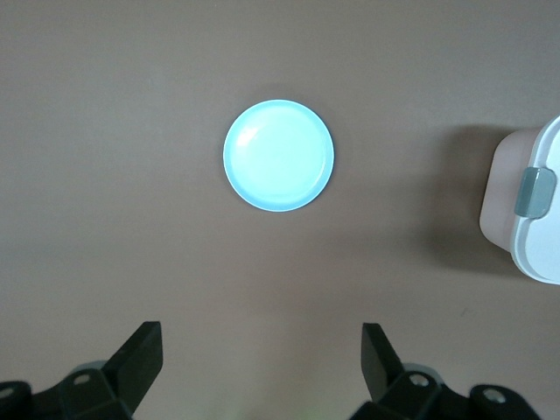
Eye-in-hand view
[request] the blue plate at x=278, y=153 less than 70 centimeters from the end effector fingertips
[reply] Yep
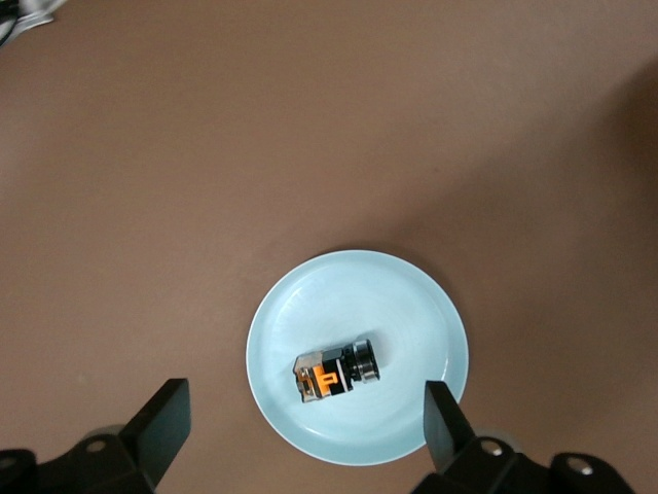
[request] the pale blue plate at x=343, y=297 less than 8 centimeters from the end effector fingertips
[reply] Nope
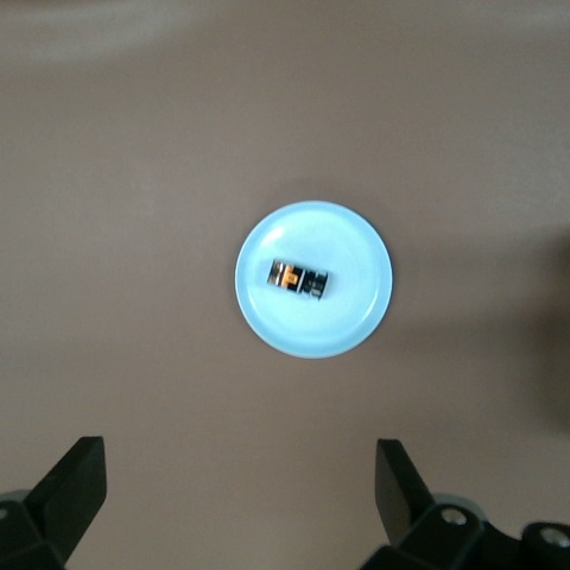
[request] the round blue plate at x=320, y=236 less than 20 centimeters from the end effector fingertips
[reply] Nope
